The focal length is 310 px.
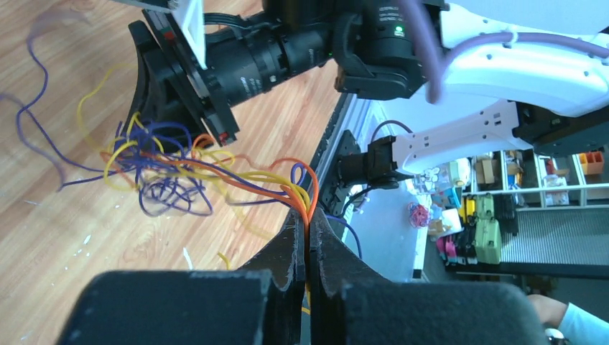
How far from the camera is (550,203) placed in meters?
4.077

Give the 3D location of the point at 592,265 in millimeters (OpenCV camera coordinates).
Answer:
(3306, 1054, 3591)

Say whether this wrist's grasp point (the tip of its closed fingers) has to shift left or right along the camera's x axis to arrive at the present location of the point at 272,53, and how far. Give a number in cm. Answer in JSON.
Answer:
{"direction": "left", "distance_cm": 2.7}

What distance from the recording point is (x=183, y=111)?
0.234 metres

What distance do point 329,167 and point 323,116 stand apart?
0.341 feet

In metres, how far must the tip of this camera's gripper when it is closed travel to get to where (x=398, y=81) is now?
0.151

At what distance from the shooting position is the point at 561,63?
0.258 m

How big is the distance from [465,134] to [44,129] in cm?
47.7

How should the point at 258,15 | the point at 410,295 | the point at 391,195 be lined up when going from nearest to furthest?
the point at 410,295 → the point at 258,15 → the point at 391,195

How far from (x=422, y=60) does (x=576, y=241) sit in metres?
4.951

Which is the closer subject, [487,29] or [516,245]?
[487,29]

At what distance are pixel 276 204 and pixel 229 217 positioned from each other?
0.094 m

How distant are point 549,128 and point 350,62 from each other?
0.837ft

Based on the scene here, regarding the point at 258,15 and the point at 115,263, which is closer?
the point at 258,15

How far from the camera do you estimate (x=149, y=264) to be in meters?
0.319

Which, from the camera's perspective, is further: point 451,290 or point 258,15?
point 258,15

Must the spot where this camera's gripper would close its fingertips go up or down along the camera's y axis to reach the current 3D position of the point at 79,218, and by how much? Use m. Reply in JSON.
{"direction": "down", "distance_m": 0.021}

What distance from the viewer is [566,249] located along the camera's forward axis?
12.617 feet

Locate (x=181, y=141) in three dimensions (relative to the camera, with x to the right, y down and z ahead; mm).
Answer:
(-110, -29, 265)

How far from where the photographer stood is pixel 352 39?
0.233m

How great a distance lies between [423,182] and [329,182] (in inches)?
17.71

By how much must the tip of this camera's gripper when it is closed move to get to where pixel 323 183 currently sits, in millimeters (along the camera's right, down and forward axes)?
(27, -2, 441)

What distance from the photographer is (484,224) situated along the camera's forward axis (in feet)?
13.170

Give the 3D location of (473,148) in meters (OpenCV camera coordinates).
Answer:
(0.226, -0.037, 0.427)

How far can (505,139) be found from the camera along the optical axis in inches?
15.17

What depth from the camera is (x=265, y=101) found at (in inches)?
19.39

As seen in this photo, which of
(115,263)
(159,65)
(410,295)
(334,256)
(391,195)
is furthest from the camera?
(391,195)
